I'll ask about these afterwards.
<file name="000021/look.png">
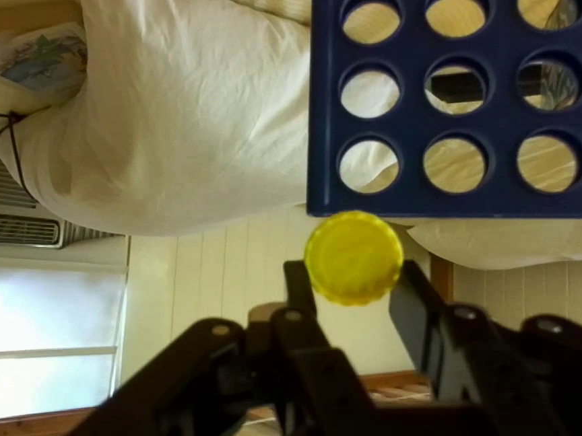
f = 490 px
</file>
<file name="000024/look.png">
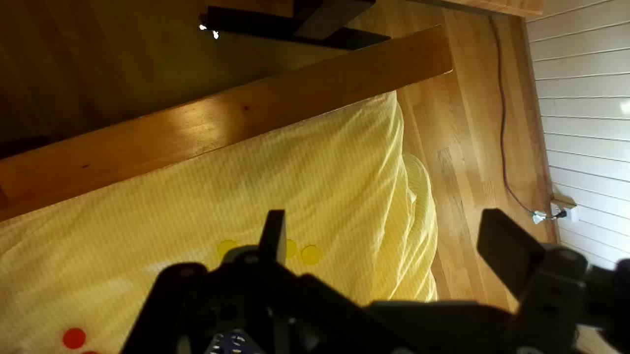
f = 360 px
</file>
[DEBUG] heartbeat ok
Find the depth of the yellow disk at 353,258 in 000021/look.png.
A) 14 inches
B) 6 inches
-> B
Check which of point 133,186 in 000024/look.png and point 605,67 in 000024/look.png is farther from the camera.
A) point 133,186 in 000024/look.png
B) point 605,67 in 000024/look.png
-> B
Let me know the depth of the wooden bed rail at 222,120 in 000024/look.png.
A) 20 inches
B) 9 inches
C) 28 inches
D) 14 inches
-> A
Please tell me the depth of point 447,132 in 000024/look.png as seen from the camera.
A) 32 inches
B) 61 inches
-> B
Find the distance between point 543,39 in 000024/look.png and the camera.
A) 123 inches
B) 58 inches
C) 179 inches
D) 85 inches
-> B
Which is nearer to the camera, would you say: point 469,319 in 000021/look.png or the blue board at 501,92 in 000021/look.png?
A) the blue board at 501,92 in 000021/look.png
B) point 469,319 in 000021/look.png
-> B
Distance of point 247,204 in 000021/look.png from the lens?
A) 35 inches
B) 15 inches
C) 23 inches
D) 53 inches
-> C
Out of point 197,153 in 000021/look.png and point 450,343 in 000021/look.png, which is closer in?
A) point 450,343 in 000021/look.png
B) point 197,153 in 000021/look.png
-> A
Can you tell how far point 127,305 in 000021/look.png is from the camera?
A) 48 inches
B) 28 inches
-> A
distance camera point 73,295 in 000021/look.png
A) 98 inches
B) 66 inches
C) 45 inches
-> C
